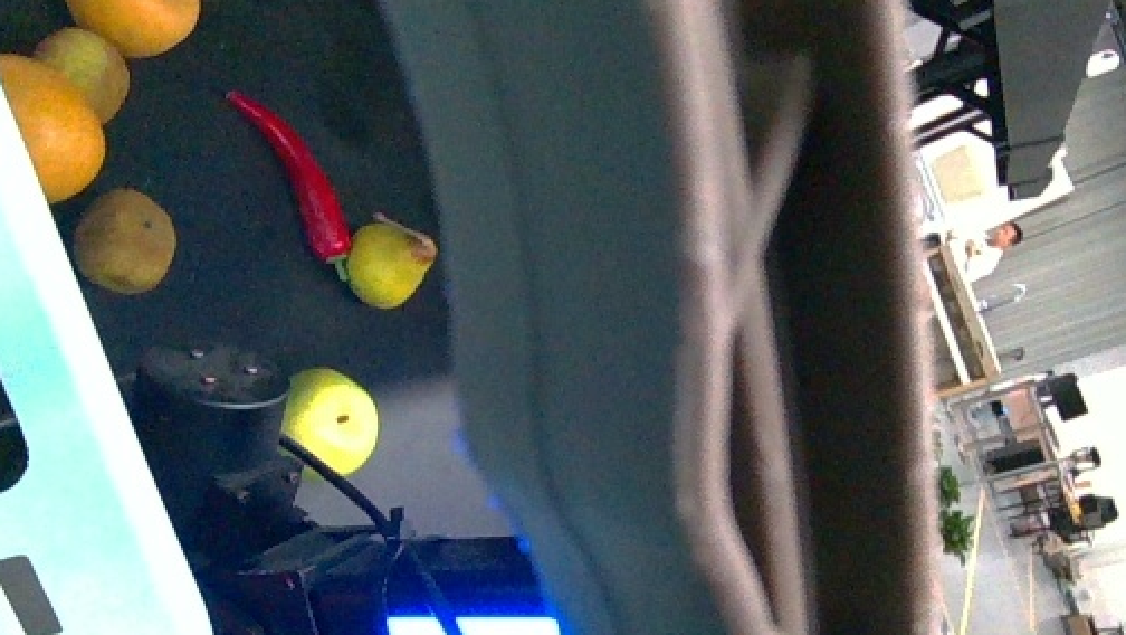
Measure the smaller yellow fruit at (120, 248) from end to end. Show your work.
Real size ≈ 6.0 cm
Endpoints: (93, 283), (156, 205)
Size in pixels = √((156 − 93)² + (283 − 205)²) = 100 px
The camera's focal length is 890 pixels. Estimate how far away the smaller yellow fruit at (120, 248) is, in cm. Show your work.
Distance from the camera = focal length × real size ÷ size in pixels = 890 × 6.0 ÷ 100 = 53.4 cm
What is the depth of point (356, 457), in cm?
61.9
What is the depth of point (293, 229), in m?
0.699
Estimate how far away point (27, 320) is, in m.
0.189
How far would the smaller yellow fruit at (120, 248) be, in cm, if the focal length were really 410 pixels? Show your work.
Distance from the camera = focal length × real size ÷ size in pixels = 410 × 6.0 ÷ 100 = 24.6 cm
